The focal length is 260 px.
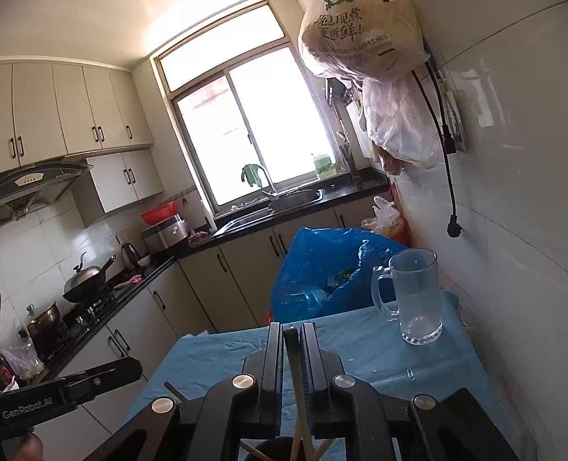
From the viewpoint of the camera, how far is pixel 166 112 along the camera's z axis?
194.8 cm

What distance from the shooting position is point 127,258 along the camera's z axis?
5.715ft

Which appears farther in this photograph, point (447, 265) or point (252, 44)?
point (252, 44)

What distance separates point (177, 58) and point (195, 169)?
1.151m

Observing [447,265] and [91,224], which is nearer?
[447,265]

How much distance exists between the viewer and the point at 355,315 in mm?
523

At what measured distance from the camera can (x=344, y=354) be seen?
42.4 cm

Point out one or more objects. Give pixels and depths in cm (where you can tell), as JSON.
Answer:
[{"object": "blue plastic bag", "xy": [320, 275], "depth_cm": 81.2}, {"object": "glass mug", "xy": [416, 295]}, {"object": "dark-tipped chopstick", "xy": [296, 376]}]

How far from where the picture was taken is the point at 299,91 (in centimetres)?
183.3

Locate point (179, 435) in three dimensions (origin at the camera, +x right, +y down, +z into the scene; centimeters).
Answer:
(-3.2, 5.9, 5.4)

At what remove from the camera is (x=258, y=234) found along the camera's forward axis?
1.542m

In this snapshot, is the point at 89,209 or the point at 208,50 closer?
the point at 89,209

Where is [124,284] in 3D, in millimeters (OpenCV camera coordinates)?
(-988, 307, 1363)

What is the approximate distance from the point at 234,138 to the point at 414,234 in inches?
63.41

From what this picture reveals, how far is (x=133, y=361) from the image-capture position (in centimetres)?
14.6

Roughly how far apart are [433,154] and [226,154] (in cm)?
187.7

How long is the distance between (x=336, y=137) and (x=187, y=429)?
6.339ft

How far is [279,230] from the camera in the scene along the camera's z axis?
151.3 cm
